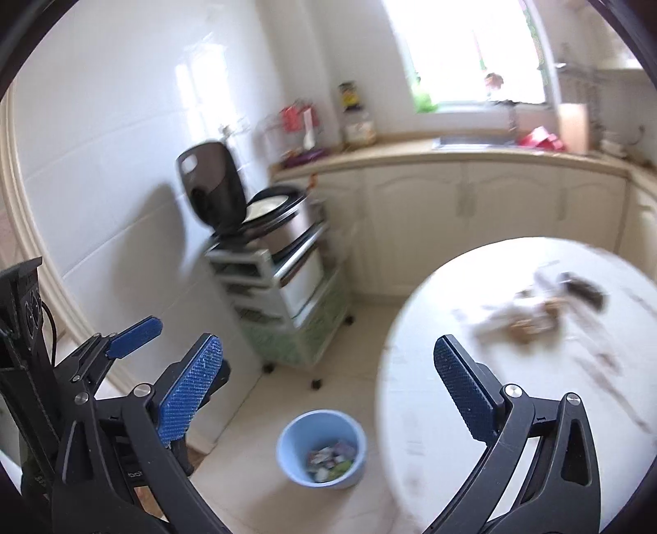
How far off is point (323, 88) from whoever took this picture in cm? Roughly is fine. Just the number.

120

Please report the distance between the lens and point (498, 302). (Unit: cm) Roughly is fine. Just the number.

29

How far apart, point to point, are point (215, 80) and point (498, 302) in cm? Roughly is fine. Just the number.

125

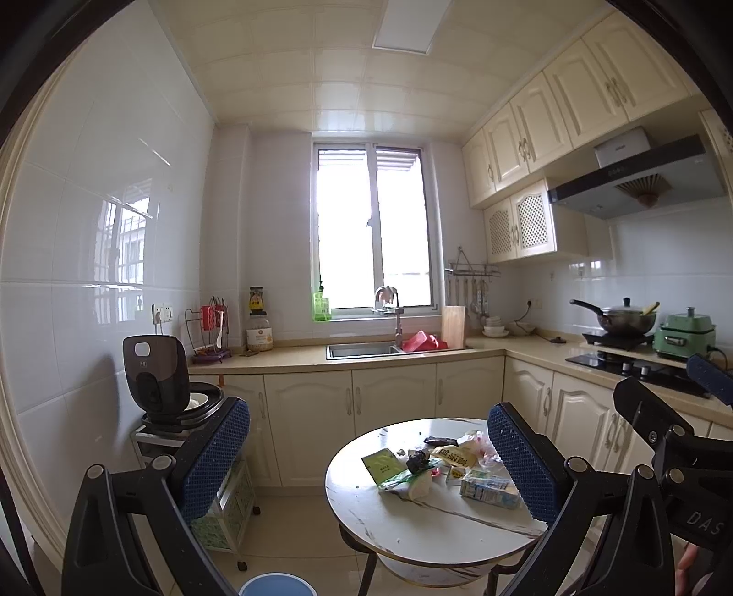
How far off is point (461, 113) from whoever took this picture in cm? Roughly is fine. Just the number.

170

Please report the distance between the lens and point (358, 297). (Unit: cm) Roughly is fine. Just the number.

231

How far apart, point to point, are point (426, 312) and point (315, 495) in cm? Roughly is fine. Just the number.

161

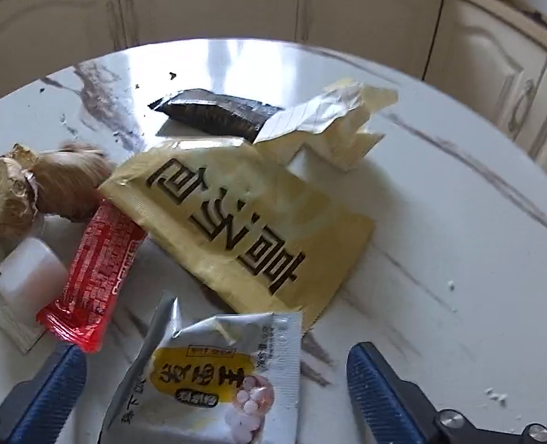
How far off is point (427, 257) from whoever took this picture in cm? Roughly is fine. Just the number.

16

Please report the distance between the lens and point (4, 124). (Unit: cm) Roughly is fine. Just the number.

21

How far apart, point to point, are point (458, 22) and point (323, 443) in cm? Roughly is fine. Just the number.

105

